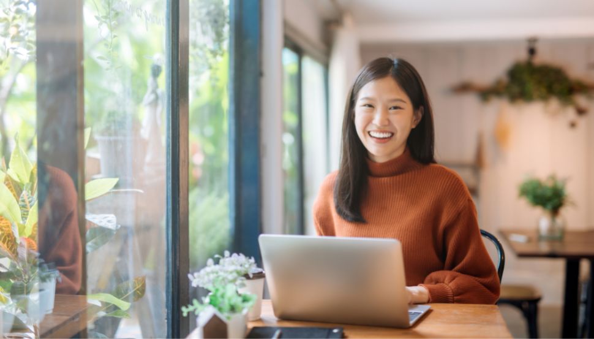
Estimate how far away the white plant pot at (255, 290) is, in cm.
147.9
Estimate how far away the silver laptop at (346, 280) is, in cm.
135.1
